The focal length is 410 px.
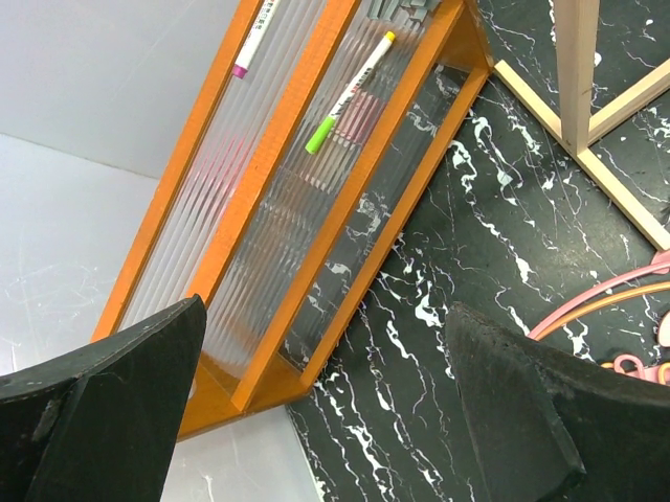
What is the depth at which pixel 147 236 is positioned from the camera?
0.352 metres

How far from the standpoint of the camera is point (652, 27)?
16.86 inches

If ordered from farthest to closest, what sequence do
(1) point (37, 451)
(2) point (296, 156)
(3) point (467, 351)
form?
(2) point (296, 156) > (3) point (467, 351) > (1) point (37, 451)

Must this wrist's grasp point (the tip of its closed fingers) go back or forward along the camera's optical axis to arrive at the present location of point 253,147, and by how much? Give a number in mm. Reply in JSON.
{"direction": "forward", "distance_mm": 156}

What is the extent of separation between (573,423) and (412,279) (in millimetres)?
467

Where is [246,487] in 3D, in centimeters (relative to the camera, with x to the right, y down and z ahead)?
(-10.5, 30.3, 52.7)

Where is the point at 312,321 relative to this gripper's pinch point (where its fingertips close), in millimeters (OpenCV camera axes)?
(-20, 80, 450)

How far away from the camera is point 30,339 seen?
40.9 centimetres

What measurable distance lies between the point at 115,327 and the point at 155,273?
68 mm

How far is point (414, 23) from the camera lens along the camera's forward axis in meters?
0.394

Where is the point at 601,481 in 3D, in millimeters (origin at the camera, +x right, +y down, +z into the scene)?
(44, 37, 66)

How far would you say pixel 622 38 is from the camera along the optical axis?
440mm

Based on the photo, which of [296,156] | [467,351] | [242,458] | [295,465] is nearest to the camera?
[467,351]

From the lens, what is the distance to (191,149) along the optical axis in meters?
0.336

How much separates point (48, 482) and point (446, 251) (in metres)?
0.487

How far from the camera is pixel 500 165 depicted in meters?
0.490

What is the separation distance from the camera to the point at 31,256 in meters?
0.448

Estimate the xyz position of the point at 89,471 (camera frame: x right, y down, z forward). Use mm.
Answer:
(-46, 42, 78)

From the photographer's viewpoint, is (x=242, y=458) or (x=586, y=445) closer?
(x=586, y=445)

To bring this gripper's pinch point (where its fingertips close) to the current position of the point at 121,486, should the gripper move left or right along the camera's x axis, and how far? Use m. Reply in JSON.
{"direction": "left", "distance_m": 0.044}

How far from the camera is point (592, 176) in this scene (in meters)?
0.431

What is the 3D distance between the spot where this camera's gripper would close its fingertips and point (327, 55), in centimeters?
19.8

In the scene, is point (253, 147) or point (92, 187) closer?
point (253, 147)

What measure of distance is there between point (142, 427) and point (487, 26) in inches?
23.04

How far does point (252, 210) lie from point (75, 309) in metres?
0.298

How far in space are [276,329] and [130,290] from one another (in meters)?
0.150

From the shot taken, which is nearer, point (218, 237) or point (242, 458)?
point (218, 237)
